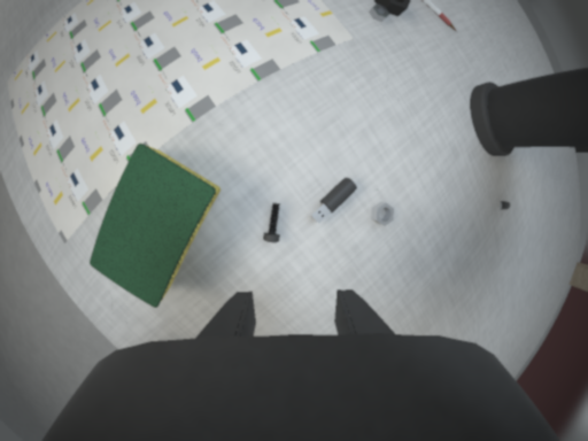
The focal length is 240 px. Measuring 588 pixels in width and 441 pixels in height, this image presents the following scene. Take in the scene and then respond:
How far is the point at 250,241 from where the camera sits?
165 millimetres

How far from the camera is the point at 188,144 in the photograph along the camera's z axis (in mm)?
146

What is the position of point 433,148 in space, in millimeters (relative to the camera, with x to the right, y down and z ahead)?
(129, -66, 187)

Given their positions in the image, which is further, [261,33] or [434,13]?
[434,13]

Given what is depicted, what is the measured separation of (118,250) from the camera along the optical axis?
0.376 ft

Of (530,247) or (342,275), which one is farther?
(530,247)

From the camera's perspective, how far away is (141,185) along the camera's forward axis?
0.113 m

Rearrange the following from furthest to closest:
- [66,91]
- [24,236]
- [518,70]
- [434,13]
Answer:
[24,236], [518,70], [434,13], [66,91]

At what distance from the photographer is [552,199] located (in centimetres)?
27.6

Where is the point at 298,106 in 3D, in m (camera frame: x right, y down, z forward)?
(0.003, -0.082, 0.157)

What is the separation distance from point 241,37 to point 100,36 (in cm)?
13.0

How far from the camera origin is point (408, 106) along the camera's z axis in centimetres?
17.5

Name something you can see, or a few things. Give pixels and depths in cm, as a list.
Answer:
- sponge (151,223): 11.7 cm
- bolt (272,225): 15.9 cm
- nut (387,214): 18.1 cm
- plug (334,199): 16.0 cm

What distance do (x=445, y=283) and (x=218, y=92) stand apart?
0.275 m

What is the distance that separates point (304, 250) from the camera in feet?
0.573

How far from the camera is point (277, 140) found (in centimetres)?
15.8

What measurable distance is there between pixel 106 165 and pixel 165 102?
0.210 feet

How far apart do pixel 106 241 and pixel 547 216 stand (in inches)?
24.66
